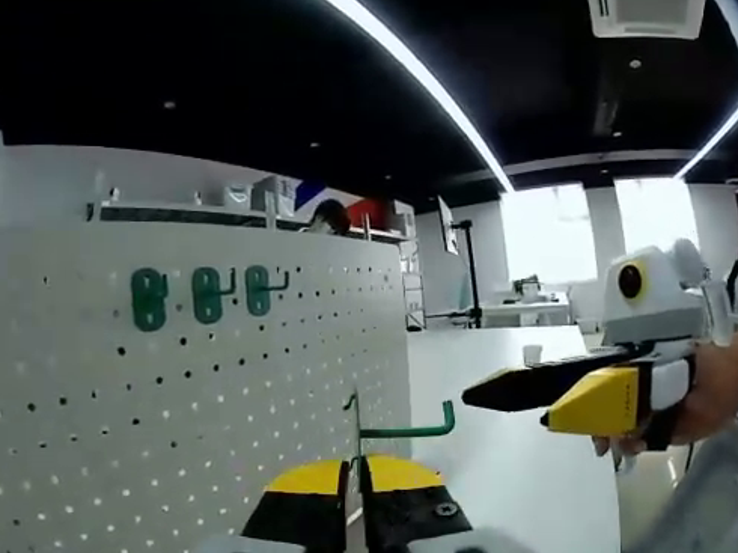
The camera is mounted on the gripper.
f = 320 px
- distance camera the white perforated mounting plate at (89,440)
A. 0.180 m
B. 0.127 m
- B
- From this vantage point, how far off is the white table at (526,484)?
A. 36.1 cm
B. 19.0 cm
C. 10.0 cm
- A
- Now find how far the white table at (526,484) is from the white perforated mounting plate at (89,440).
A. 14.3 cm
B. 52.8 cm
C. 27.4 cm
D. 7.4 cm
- B
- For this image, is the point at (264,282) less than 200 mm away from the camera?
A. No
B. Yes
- A
